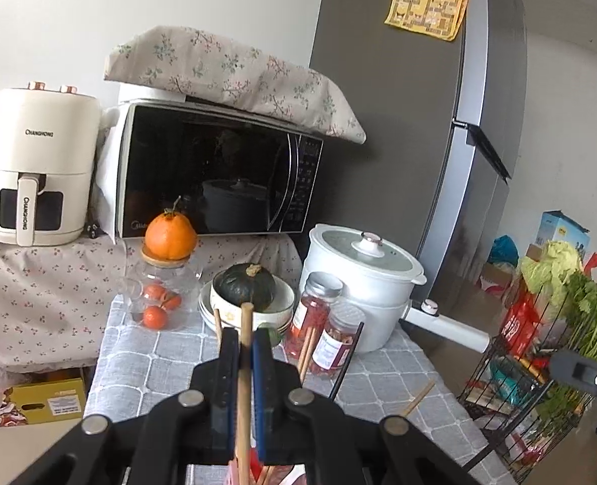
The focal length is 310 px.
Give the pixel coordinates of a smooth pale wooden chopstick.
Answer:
(243, 396)

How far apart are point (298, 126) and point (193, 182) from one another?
26.4cm

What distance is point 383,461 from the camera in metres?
0.054

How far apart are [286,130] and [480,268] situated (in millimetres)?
1154

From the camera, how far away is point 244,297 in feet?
1.617

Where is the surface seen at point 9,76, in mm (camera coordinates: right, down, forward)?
(-642, -416, 397)

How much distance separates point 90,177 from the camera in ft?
1.609

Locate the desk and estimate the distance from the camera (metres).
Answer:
[384,381], 0.498 metres

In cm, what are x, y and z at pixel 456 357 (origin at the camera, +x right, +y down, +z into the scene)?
(74.2, 50.1, 121.1)

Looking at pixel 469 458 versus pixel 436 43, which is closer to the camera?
pixel 469 458

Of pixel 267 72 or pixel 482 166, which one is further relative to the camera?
pixel 482 166

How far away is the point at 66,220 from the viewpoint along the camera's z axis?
1.467 feet

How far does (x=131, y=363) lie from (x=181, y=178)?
13.05 inches

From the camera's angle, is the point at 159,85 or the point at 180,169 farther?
the point at 180,169

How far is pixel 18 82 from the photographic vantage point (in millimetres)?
421

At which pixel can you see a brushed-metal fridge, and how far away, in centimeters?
[399, 120], 75.6 centimeters

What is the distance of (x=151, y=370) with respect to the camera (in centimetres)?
37.3

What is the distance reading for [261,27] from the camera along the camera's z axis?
0.807 meters

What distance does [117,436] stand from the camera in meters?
0.052

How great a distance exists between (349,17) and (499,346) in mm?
1008
